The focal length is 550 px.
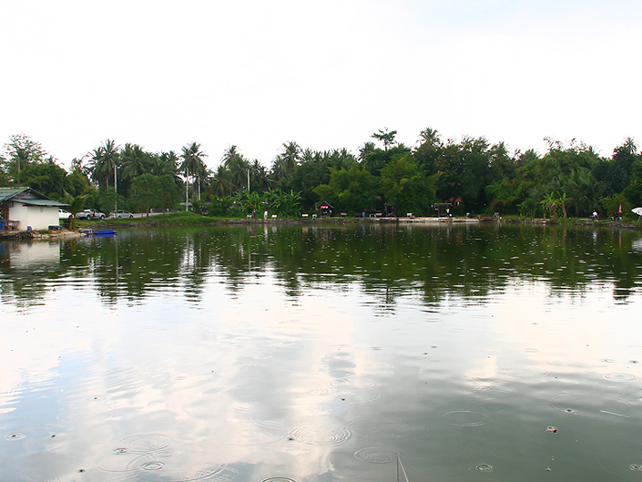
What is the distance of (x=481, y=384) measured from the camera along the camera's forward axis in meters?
6.40

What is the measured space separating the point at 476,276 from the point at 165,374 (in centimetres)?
1117

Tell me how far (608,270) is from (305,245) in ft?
53.5

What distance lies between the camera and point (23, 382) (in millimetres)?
6784

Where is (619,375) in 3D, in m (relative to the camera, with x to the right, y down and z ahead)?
(3.60, 1.63, 6.67)

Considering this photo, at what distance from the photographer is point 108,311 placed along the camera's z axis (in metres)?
11.3

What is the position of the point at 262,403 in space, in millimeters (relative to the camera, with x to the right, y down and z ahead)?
(-615, 1712, 5895)

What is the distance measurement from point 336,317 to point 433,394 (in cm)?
438

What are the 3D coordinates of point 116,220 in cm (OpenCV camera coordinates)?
(-2541, -260, 6910)

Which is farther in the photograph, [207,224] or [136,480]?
[207,224]

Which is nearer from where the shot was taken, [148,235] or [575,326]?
[575,326]

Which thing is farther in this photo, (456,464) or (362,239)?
(362,239)

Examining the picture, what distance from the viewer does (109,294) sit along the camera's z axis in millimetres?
13595

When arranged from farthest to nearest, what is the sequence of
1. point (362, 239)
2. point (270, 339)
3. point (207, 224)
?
point (207, 224) > point (362, 239) > point (270, 339)

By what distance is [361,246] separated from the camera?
29.2 m

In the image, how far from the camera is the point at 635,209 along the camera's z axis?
50760 millimetres

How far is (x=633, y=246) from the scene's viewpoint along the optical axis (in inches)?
1084

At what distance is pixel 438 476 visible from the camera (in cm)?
427

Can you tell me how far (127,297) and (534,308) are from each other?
9.05 metres

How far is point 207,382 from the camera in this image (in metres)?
6.63

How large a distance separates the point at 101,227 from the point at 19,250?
30805mm

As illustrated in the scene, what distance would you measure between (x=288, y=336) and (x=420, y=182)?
71.9 meters

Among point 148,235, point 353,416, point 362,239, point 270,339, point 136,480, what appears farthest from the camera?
point 148,235
